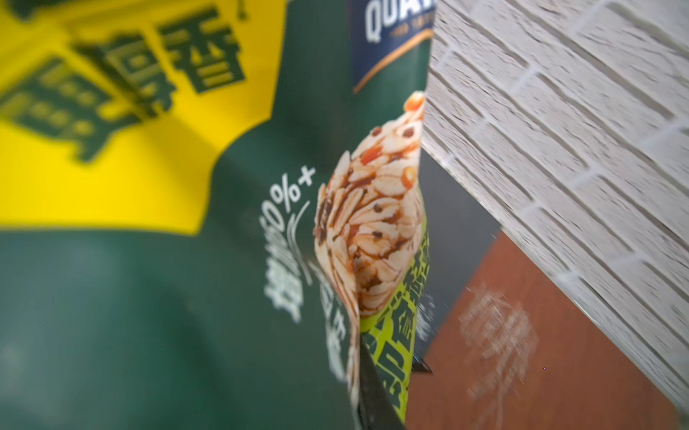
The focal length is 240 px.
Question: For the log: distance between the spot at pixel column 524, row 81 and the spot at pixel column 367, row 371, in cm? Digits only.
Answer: 50.9

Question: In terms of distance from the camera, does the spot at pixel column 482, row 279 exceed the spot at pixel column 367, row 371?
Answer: Yes.

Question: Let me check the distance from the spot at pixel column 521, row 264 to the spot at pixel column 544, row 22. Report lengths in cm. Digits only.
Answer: 37.9

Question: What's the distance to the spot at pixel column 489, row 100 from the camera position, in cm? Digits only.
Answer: 44.2

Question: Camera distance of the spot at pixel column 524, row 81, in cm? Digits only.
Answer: 39.7

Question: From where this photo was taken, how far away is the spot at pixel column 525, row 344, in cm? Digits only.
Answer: 39.1

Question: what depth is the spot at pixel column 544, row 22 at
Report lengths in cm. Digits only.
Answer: 35.4

